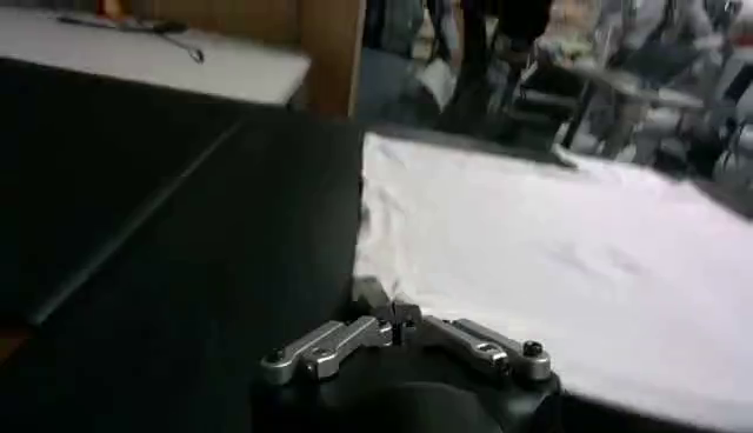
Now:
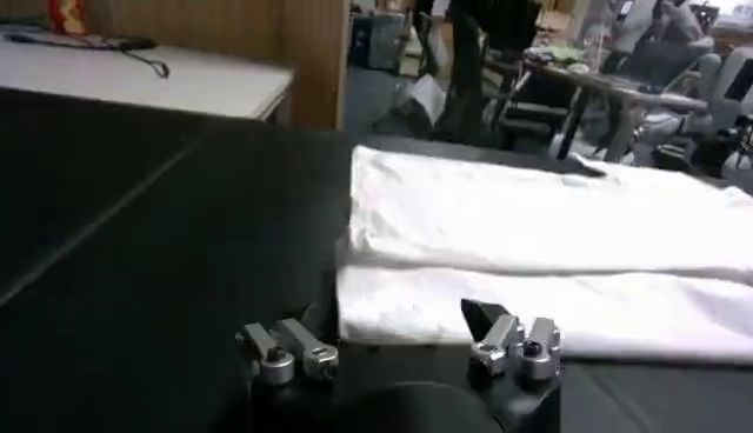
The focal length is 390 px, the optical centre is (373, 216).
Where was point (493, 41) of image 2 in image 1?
[504, 27]
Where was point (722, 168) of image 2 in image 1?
[715, 167]
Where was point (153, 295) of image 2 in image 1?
[220, 240]
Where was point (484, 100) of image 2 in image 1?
[490, 90]
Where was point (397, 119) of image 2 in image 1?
[406, 103]
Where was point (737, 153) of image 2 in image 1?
[726, 153]
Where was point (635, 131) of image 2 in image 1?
[636, 126]
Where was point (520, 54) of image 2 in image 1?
[530, 44]
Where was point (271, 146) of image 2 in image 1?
[295, 131]
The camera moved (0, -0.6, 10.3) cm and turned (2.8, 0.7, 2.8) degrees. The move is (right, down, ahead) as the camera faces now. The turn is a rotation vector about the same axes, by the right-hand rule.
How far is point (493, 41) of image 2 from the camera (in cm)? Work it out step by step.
Same point in image 1: (504, 27)
Lens distortion: small
Corrected for the turn = (504, 27) rotated by (-2.8, -0.7, -2.8) degrees = (487, 45)
Shift in x = 487 - 493 = -6 px, too small to triangulate
Depth by eye ≈ 224.5 cm
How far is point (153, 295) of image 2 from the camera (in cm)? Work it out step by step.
Same point in image 1: (220, 240)
Lens distortion: small
Corrected for the turn = (220, 240) rotated by (-2.8, -0.7, -2.8) degrees = (216, 267)
Shift in x = 216 - 153 = 63 px
Pixels from centre = 216 - 373 = -157 px
Depth = (focal length * move right - pixels from centre * move ahead) / shift = (390 * 0 - (-157) * 10.3) / 63 = (0 - (-1617.1)) / 63 = 1617.1 / 63 = 25.7 cm
